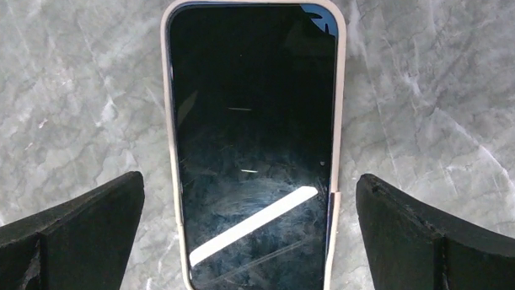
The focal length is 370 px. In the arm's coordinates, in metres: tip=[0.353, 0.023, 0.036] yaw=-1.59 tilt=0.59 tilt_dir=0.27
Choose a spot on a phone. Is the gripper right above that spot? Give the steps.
Phone: pixel (255, 46)
Where the gripper would land: (258, 165)
Offset right in the image: about 0.000 m
Offset up in the image: about 0.052 m
Image right, in the arm's axes = (cos(yaw), sin(yaw)) = (cos(-1.59), sin(-1.59)) = (-0.019, -1.000)
Image up, in the arm's axes = (-sin(yaw), cos(yaw)) = (1.000, -0.019)
Move = offset right * image right + offset up * image up = 0.000 * (-0.019, -1.000) + 0.052 * (1.000, -0.019) = (0.052, -0.001) m
Target = tip + move = (0.353, 0.023) + (0.052, -0.001) = (0.405, 0.022) m
Length of the move = sqrt(0.052^2 + (-0.001)^2) = 0.052 m
Lined up (within 0.02 m)? 0.052 >= 0.02, so no
